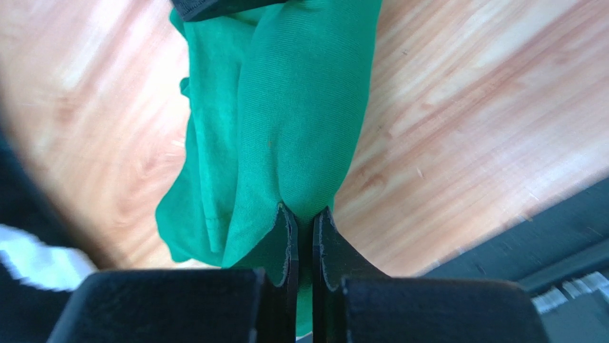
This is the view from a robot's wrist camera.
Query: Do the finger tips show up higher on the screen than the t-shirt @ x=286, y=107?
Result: No.
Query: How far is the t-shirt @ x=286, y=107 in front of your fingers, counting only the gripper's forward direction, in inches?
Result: Roughly 0.8 inches.
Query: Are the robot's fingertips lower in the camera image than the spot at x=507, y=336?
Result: No.
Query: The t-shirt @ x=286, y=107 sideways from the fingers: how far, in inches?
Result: 0.3 inches left.
